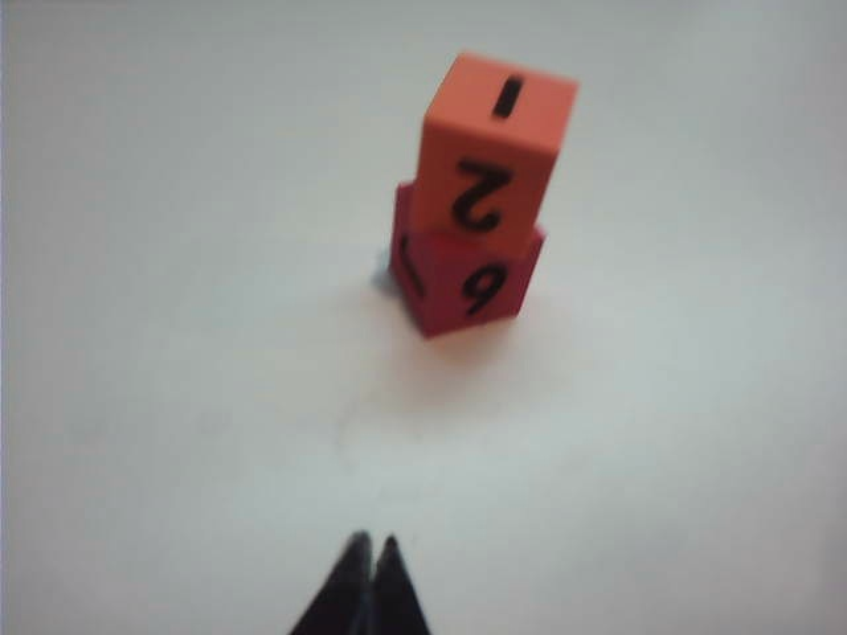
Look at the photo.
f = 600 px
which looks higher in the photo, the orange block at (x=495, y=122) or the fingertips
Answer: The orange block at (x=495, y=122).
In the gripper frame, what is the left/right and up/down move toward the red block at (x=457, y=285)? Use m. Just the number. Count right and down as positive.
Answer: [+0.017, +0.033]
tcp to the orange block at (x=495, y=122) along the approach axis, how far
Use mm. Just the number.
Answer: 160
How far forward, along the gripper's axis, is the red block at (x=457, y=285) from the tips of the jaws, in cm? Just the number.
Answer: 16.9
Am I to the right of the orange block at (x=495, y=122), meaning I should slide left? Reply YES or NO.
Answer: NO.
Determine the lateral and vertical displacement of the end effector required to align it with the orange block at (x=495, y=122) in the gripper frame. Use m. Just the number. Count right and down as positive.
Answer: [+0.030, -0.036]
